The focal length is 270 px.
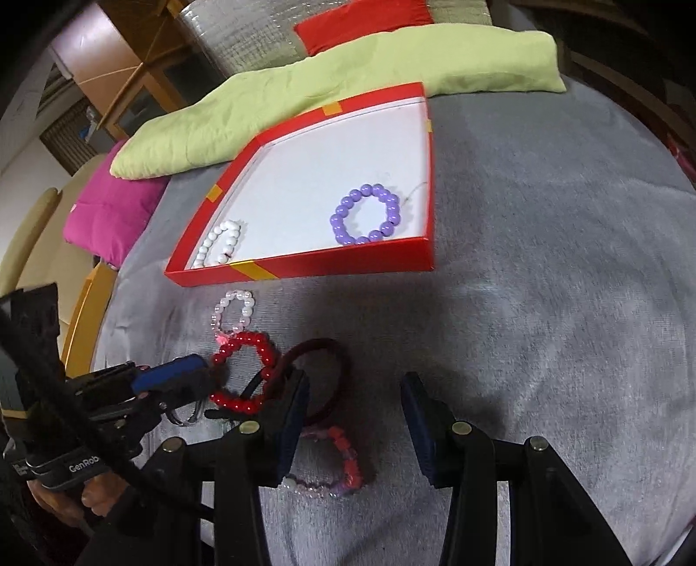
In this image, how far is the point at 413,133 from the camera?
0.722 ft

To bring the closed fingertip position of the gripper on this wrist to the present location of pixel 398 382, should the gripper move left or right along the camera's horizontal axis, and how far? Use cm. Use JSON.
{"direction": "right", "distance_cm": 2.2}

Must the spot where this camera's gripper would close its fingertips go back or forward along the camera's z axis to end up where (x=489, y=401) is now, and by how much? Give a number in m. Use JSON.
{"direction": "back", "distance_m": 0.022}

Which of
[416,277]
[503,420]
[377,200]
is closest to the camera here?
[503,420]

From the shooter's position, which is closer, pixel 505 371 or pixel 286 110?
pixel 505 371

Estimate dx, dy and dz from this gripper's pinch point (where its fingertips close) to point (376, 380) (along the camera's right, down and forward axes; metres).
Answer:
(0.011, 0.001, 0.004)

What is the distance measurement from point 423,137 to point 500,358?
209 millimetres

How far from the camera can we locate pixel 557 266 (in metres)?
0.121

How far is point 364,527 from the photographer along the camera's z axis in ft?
0.330

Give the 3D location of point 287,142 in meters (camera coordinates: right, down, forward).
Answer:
(-0.092, -0.232, 0.319)

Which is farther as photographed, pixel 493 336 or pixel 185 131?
pixel 185 131

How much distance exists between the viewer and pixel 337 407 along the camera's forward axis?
5.26 inches

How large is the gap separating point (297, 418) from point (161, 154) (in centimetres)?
55.2

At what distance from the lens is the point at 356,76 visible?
0.912ft

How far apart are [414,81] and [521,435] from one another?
1.244ft

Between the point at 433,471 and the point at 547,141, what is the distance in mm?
284

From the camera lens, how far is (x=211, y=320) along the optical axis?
0.204m

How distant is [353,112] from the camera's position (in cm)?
28.2

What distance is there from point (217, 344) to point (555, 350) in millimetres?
223

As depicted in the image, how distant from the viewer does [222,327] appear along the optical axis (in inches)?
7.65

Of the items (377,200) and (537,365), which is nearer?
(537,365)

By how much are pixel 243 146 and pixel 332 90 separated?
16.9cm

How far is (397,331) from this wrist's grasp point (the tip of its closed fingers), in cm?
3.4

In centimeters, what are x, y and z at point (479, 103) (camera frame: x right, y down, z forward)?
(15.5, -24.8, 22.9)

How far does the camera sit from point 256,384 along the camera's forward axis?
15.7cm

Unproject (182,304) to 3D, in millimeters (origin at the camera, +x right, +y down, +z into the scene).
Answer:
(-178, -2, 238)

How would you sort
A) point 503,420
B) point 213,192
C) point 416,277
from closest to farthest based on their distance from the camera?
point 503,420 < point 416,277 < point 213,192
